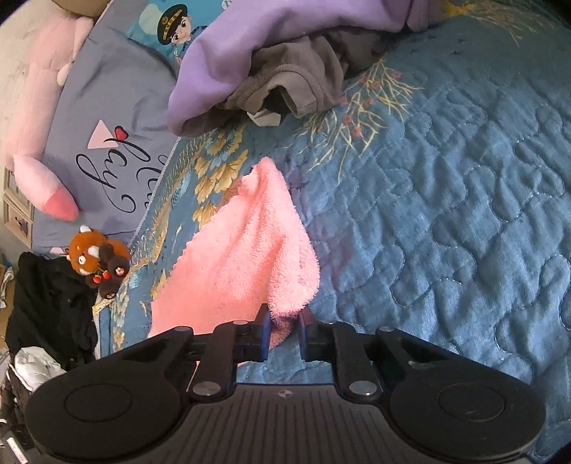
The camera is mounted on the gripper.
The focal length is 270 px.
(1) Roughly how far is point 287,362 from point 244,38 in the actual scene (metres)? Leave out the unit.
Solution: 0.255
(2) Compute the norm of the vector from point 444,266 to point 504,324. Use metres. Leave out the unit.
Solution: 0.044
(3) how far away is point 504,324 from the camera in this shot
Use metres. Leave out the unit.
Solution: 0.086
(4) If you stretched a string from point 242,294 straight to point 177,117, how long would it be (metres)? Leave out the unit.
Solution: 0.203
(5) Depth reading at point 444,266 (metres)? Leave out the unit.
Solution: 0.116
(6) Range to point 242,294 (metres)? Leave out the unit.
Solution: 0.177
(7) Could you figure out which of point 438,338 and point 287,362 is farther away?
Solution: point 287,362
